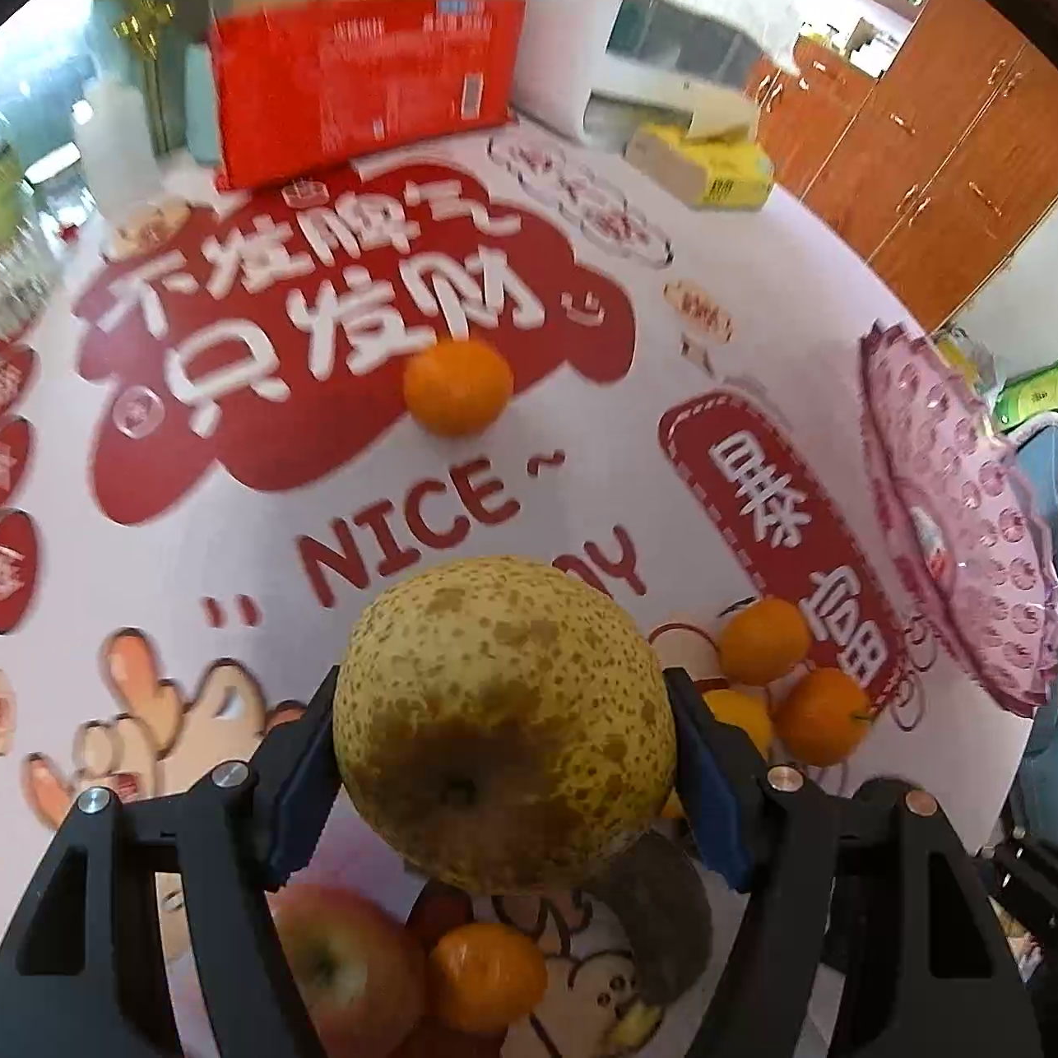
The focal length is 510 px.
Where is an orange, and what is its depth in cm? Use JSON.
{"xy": [456, 383], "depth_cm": 19.9}
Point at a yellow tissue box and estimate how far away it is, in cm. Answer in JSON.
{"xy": [703, 172], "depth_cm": 33.9}
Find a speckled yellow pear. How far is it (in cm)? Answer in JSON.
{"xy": [506, 721], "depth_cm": 7.4}
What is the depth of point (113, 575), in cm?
17.0
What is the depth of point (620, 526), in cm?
22.4
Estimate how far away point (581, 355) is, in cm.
26.2
